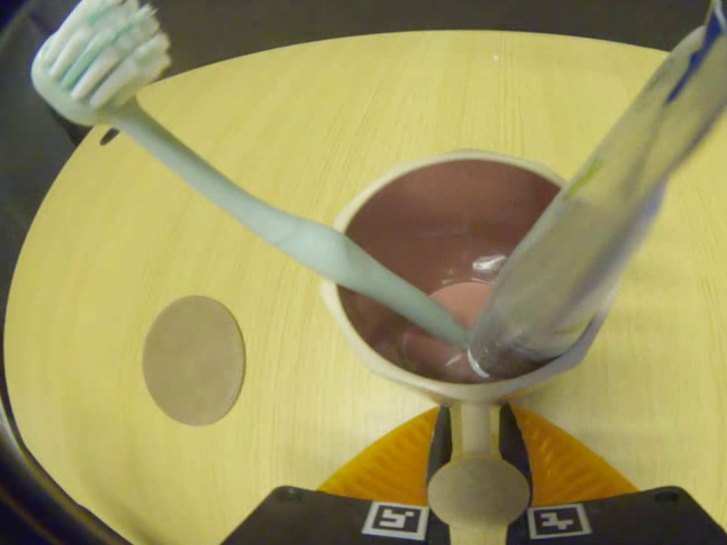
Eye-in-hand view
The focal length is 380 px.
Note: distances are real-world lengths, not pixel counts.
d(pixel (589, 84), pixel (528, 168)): 247 millimeters
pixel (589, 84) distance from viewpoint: 237 millimeters
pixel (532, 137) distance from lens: 222 millimeters
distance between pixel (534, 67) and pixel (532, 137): 121 millimeters
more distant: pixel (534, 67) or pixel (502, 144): pixel (534, 67)
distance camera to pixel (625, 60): 244 millimeters
